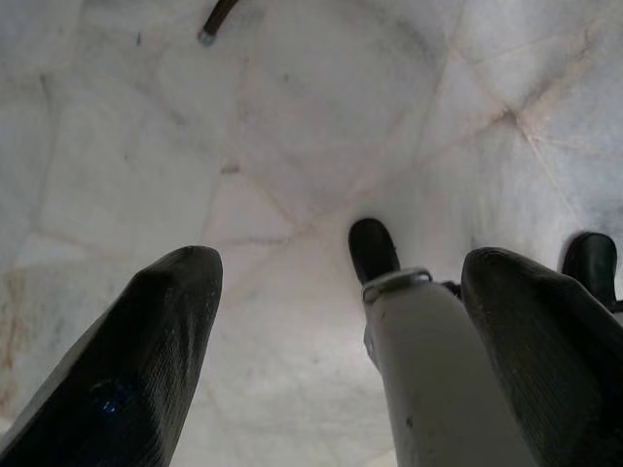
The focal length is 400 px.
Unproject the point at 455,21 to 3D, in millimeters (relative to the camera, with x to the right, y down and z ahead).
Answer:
(225, -341, 636)

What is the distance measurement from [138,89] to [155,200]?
0.197m

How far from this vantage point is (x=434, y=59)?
25.29 inches

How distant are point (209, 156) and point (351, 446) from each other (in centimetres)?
57.1

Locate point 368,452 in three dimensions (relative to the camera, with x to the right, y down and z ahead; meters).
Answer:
(0.094, 0.392, 0.702)

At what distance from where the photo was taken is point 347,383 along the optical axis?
2.280ft

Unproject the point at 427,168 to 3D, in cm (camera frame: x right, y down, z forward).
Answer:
(18.5, -10.6, 65.3)

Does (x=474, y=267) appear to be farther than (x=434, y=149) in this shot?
No

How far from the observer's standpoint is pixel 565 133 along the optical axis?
0.629m

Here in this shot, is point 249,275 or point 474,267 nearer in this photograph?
point 474,267

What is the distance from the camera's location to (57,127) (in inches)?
28.51

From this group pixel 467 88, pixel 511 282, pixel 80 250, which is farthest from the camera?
pixel 80 250

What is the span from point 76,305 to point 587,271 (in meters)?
0.886

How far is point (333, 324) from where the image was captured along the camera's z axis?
2.257 ft

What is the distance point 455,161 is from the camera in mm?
649

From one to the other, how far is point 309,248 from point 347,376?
0.767 feet

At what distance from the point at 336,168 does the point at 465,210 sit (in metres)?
0.224

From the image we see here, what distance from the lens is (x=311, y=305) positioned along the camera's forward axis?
68.9cm

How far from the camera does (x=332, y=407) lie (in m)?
0.701

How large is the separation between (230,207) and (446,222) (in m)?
0.367

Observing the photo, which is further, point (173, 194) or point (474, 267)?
point (173, 194)

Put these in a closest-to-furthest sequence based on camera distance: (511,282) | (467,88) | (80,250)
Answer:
1. (511,282)
2. (467,88)
3. (80,250)

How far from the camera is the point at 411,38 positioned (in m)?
0.644
